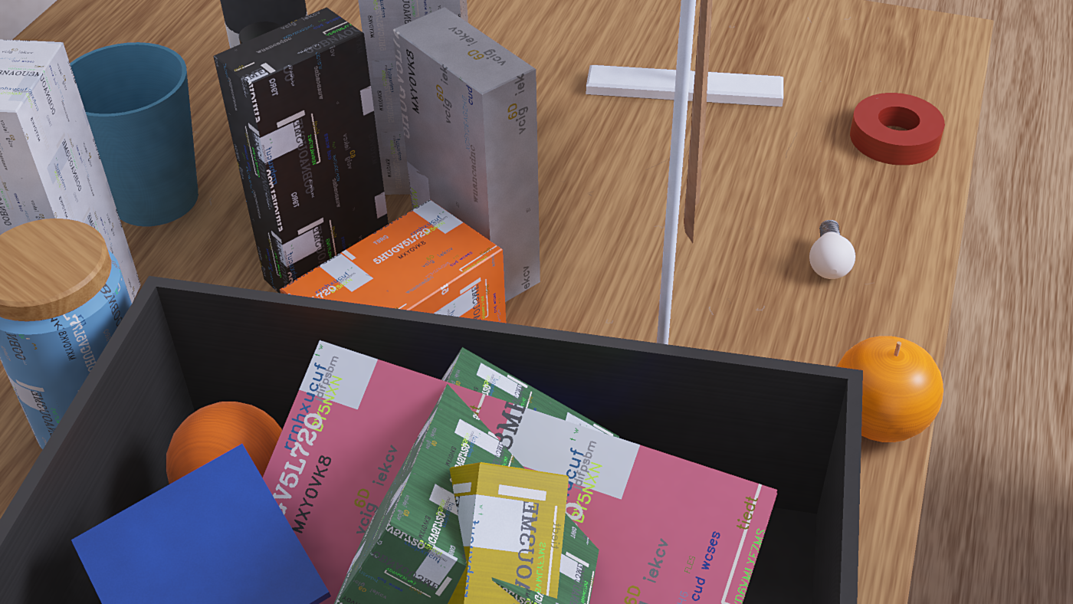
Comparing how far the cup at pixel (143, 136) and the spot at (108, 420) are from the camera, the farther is the cup at pixel (143, 136).
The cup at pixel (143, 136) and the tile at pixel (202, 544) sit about 370 mm from each other.
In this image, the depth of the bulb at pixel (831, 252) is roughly 869 mm.
